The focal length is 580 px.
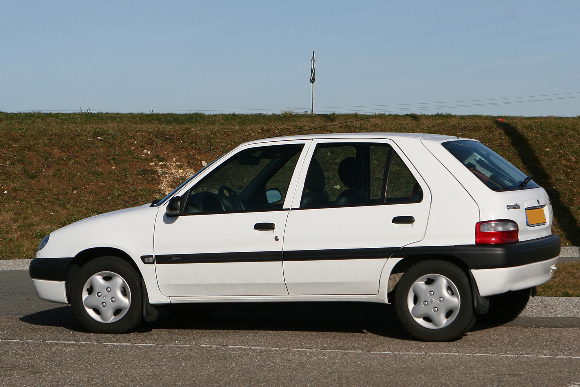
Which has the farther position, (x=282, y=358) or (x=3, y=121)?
(x=3, y=121)

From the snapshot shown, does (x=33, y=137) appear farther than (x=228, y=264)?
Yes

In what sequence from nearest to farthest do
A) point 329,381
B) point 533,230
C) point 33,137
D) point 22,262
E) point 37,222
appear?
point 329,381
point 533,230
point 22,262
point 37,222
point 33,137

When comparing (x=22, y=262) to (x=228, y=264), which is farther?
(x=22, y=262)

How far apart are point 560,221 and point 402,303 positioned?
1042 cm

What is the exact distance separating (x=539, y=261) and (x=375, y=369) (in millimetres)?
1624

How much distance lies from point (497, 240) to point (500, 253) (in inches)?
4.2

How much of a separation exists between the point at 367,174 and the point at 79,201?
494 inches

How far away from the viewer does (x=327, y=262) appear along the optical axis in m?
4.75

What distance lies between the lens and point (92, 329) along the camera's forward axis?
5340mm

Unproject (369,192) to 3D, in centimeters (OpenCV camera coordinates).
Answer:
(67, 0, 489)

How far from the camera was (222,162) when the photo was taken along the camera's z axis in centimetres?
524

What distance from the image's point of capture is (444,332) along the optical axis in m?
4.62

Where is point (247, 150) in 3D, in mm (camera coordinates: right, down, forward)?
(-387, -396, 5309)

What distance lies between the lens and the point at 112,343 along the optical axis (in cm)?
506

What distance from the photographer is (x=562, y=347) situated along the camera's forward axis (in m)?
4.55

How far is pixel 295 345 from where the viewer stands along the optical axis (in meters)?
4.83

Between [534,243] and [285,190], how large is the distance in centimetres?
205

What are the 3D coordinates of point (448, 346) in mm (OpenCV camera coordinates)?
(1261, 1218, 4609)

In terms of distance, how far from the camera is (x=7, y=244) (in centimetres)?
1219

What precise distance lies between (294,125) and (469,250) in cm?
1929

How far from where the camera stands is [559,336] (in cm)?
489

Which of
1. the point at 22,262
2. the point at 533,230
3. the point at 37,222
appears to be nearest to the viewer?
the point at 533,230
